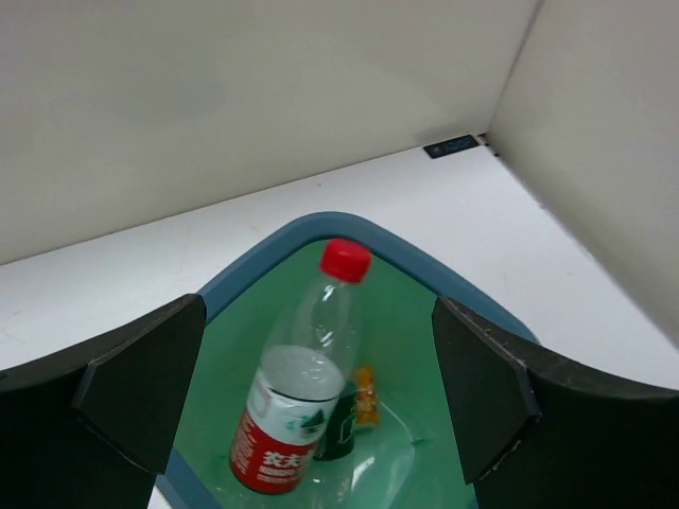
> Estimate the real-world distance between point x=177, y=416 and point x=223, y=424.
Somewhere around 227 mm.
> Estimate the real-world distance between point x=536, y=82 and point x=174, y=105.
Somewhere around 552 mm.
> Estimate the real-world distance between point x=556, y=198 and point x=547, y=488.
Somewhere around 742 mm.
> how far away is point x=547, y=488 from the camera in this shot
I'd say 73 mm.
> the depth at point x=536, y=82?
Roughly 662 mm from the viewpoint.
